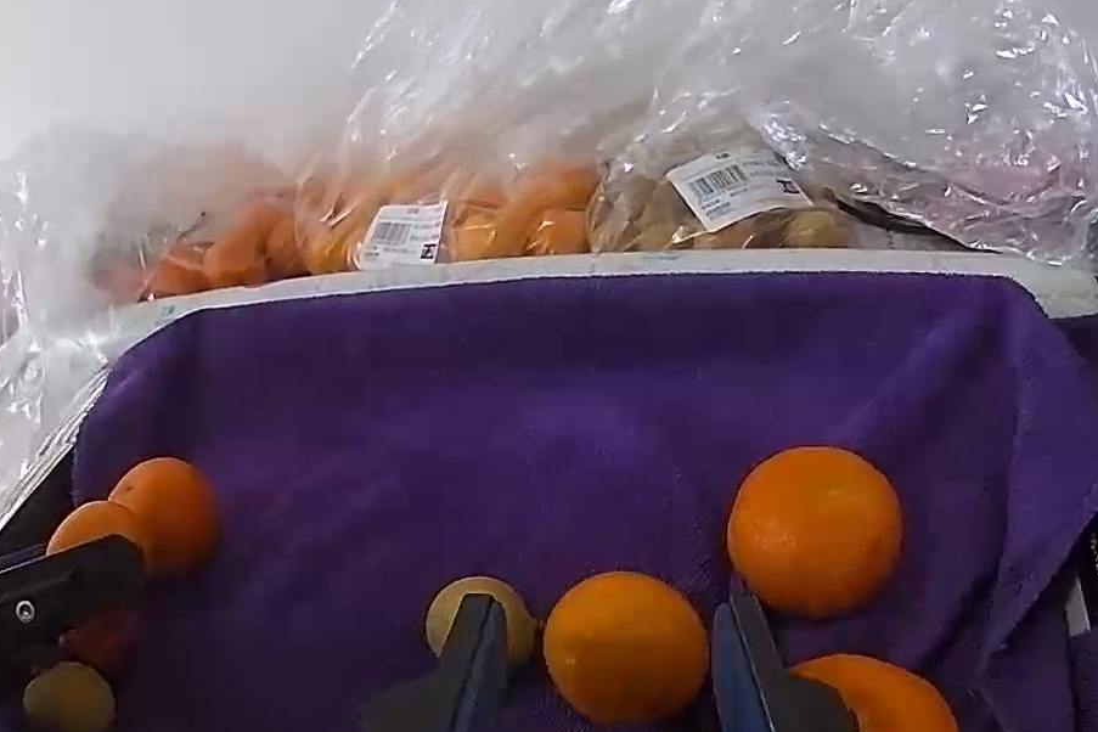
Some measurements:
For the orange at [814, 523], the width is 3.9 cm.
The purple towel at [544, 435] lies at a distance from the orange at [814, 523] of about 10.2 cm.
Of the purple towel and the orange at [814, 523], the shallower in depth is the orange.
